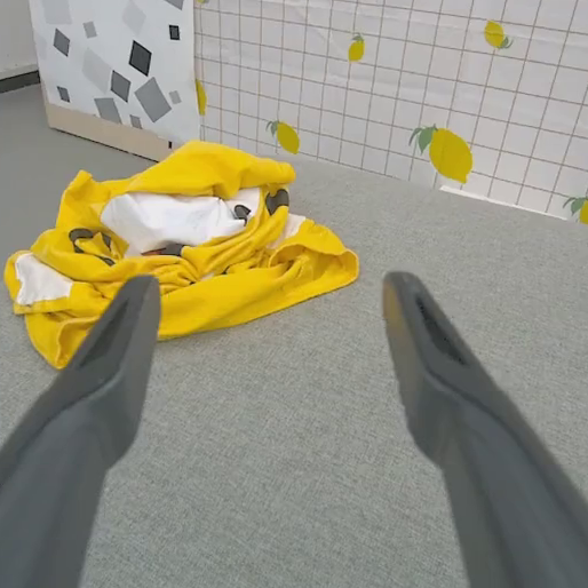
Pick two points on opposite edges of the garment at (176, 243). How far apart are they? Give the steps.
Real size ≈ 19.6 cm
Edges: (8, 290), (290, 212)
Apparent size = √((290 - 8)² + (290 - 212)²) = 293 px
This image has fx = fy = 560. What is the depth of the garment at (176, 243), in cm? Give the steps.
Distance = focal length × real size / apparent size = 560 × 19.6 / 293 = 37.5 cm
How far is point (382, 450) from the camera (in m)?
0.260
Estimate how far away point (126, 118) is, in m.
1.368
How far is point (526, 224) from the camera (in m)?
0.453
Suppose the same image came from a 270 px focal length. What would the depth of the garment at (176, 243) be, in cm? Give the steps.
Distance = focal length × real size / apparent size = 270 × 19.6 / 293 = 18.1 cm
